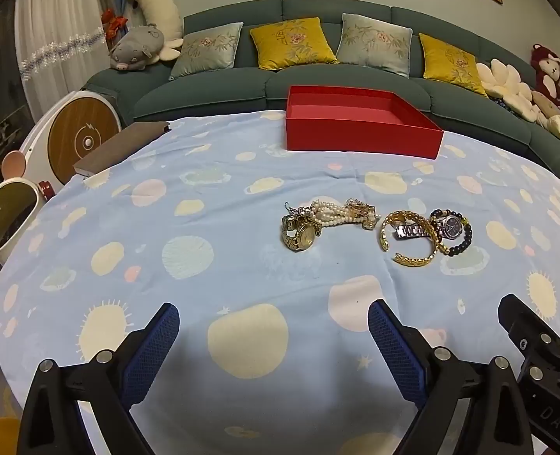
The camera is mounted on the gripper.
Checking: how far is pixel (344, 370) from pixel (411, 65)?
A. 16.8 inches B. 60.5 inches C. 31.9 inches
B
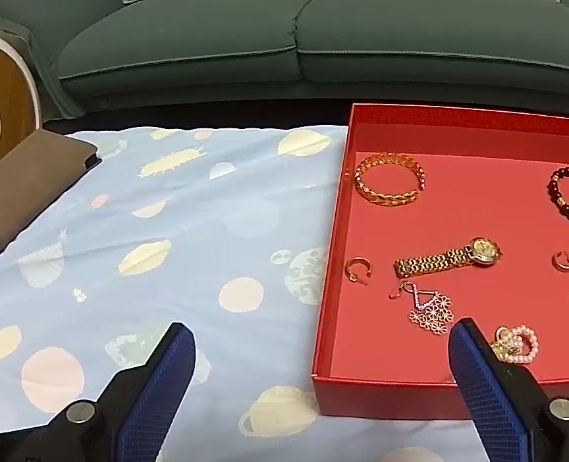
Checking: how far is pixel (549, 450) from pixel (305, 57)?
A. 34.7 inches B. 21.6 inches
A
